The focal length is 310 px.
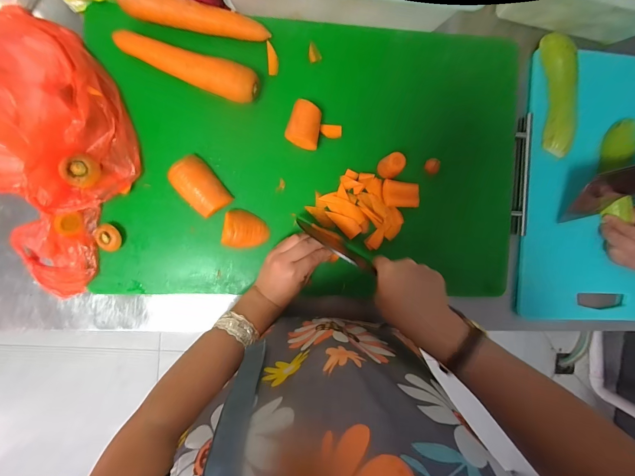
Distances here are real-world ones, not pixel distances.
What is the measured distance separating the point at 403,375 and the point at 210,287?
302 millimetres

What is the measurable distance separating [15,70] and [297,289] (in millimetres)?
442

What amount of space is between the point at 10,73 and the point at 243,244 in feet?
1.152

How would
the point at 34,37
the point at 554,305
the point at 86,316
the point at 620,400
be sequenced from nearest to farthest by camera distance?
the point at 34,37
the point at 86,316
the point at 554,305
the point at 620,400

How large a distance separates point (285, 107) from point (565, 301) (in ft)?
1.805

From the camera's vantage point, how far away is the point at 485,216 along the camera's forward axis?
1.586ft

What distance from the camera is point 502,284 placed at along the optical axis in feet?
1.629

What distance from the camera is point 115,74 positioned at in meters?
0.425

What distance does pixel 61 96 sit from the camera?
0.398 m

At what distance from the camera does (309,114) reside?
41.9cm

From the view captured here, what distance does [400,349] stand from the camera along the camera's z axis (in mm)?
360

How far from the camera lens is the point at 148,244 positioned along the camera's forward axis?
0.448 m

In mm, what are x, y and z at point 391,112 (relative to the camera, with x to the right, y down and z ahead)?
(119, -200, 491)

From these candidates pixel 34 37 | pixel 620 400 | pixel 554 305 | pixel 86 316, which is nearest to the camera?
pixel 34 37

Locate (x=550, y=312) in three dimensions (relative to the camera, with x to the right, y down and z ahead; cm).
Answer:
(38.9, 12.4, 51.3)

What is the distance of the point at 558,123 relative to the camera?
0.479 metres

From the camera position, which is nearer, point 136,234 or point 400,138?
point 136,234

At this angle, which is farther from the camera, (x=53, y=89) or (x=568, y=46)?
(x=568, y=46)

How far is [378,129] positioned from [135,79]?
1.185ft

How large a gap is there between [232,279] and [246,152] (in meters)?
0.191

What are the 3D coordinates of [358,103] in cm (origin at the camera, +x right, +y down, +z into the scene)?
(6.3, -20.9, 47.7)

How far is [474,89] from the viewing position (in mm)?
474

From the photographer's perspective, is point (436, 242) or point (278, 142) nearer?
point (278, 142)
